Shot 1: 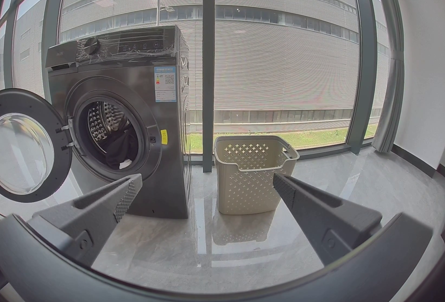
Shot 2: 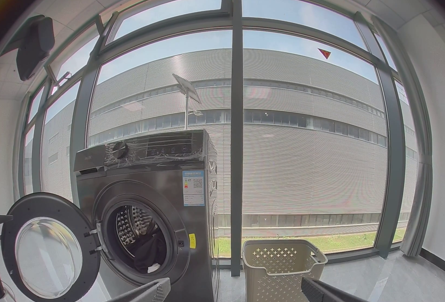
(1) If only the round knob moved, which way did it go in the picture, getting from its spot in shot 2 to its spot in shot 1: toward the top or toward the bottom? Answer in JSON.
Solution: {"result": "toward the top"}
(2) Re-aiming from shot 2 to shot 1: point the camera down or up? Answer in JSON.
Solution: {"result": "down"}
